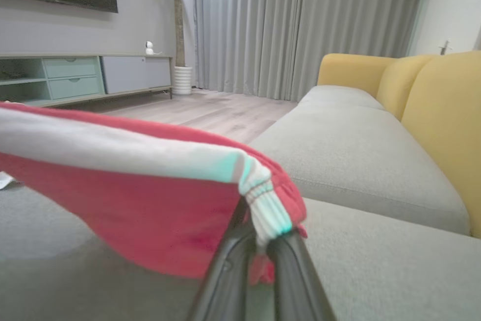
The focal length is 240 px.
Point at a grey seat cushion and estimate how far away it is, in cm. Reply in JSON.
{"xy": [356, 164], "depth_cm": 57.4}
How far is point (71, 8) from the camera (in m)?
2.001
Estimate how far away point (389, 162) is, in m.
0.600
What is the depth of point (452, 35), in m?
1.648
